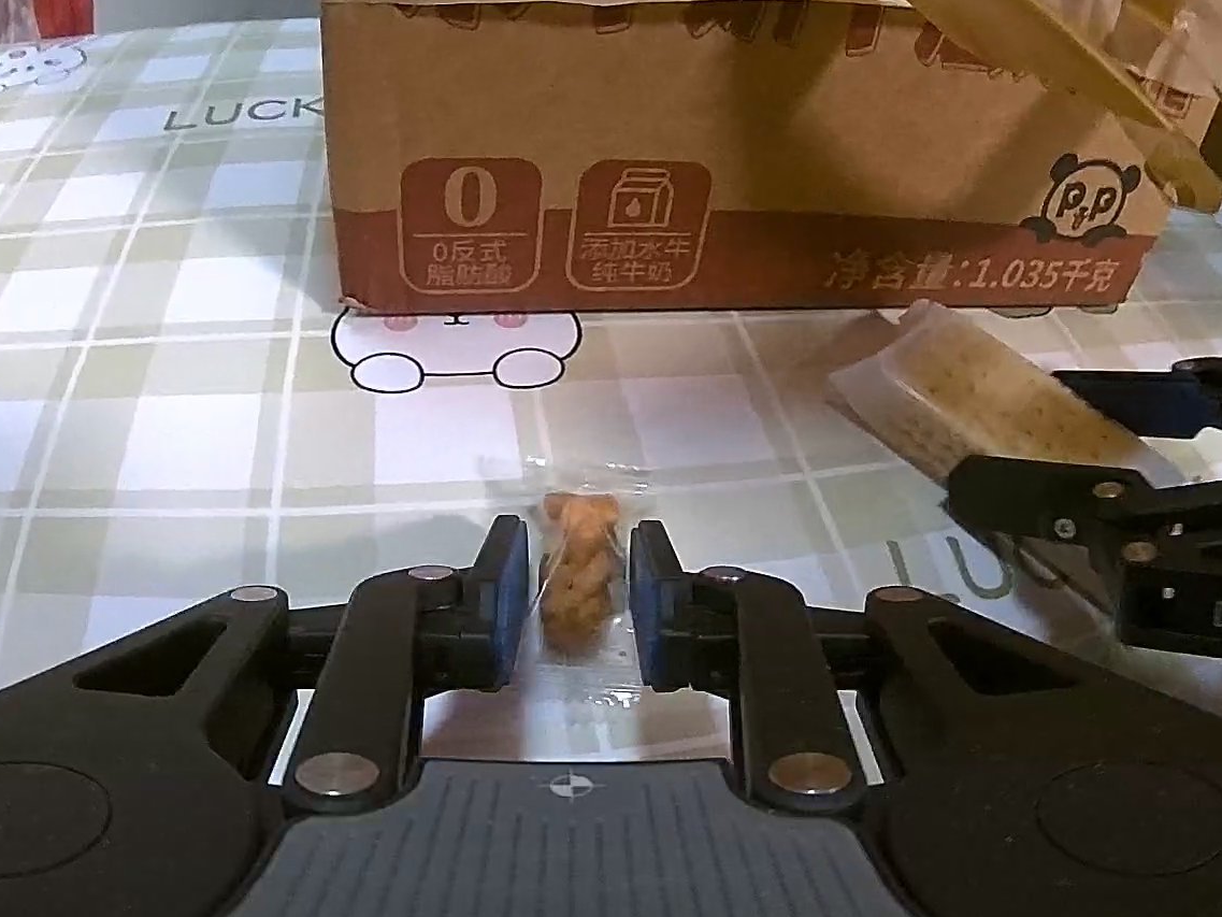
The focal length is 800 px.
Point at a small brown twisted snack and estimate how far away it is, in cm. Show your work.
Position in the image: (578, 578)
Endpoints: (579, 656), (582, 493)
Span in the image = √((582 - 579)² + (656 - 493)²) = 163 px
True span ≈ 3.3 cm
Distance from the camera = focal length × true span / span in the image = 800 × 3.3 / 163 = 16.2 cm
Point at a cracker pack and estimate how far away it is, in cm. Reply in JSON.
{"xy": [944, 390], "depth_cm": 19.4}
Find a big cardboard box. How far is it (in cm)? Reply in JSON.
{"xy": [696, 159], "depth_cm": 19.7}
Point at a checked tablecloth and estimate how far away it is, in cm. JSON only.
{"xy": [52, 374], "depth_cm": 19.1}
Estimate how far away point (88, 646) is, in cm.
13.7
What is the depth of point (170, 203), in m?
0.255
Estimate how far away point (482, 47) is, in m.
0.169
